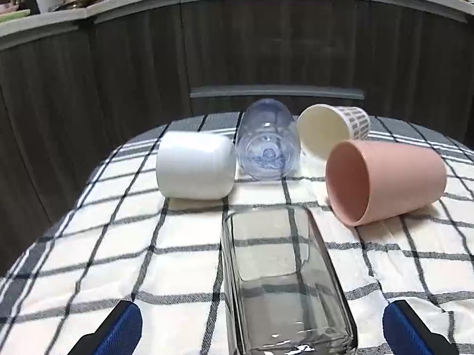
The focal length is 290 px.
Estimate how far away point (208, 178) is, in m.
0.253
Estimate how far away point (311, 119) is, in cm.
32.2
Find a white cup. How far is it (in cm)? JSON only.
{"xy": [195, 163], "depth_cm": 24.7}
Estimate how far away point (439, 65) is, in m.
0.732
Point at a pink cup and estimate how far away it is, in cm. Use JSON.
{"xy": [375, 181], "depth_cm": 20.6}
